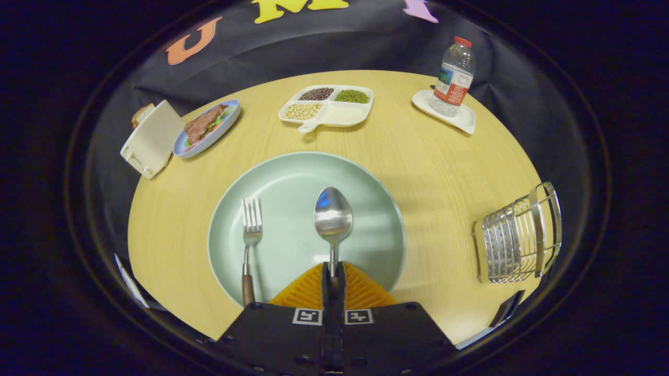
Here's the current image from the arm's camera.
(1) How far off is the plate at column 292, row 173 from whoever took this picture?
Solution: That's 0.201 metres.
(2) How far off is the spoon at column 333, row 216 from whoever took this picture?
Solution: That's 0.163 metres.
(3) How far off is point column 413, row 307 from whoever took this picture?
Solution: That's 0.060 metres.
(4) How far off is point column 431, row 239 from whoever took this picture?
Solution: That's 0.159 metres.
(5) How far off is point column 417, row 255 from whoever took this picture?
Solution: That's 0.151 metres.
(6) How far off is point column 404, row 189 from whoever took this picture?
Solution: That's 0.193 metres.
